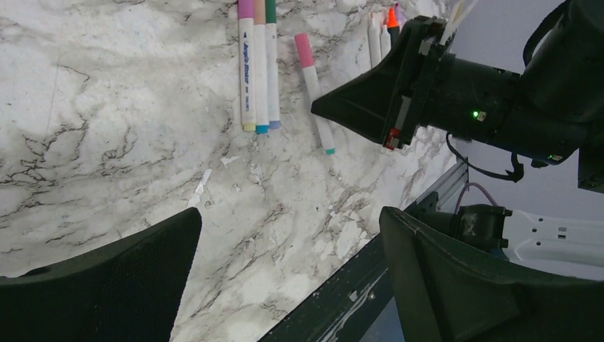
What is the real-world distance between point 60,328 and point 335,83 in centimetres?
34.4

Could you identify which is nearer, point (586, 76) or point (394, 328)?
point (586, 76)

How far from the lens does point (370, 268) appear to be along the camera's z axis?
0.448m

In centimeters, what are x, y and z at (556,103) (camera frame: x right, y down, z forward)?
(16.0, -4.5, 19.4)

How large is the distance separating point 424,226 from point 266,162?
0.640ft

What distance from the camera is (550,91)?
191mm

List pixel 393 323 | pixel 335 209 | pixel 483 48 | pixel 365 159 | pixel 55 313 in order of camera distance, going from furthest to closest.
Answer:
pixel 483 48, pixel 393 323, pixel 365 159, pixel 335 209, pixel 55 313

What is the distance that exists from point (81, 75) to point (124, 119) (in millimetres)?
32

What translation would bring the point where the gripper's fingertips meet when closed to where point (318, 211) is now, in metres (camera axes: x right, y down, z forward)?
(0.023, 0.023, 0.204)

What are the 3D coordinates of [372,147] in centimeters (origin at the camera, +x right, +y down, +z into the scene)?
(9.6, -3.8, 43.7)

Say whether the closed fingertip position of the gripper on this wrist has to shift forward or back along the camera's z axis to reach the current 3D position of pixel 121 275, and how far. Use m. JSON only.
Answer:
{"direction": "back", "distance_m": 0.066}

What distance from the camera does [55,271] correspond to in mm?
74

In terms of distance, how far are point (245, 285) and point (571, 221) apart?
1.391ft

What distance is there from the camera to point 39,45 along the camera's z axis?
0.165m

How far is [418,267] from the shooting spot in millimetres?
103

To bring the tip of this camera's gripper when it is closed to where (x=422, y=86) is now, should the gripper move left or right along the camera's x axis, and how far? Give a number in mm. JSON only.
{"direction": "right", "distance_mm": 94}

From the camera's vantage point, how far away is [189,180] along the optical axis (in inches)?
9.18

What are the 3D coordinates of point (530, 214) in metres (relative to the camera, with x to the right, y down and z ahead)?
(0.325, 0.057, 0.440)

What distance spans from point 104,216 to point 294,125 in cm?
18.5

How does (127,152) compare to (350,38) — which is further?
(350,38)

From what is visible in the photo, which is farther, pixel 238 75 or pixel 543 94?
pixel 238 75

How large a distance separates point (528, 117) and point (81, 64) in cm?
29.1

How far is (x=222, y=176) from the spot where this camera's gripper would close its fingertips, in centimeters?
12.4

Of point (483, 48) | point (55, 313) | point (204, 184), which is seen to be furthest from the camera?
point (483, 48)

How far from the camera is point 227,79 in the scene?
0.831 feet

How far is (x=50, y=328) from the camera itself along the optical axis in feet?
0.199

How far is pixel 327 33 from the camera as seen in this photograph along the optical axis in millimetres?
349
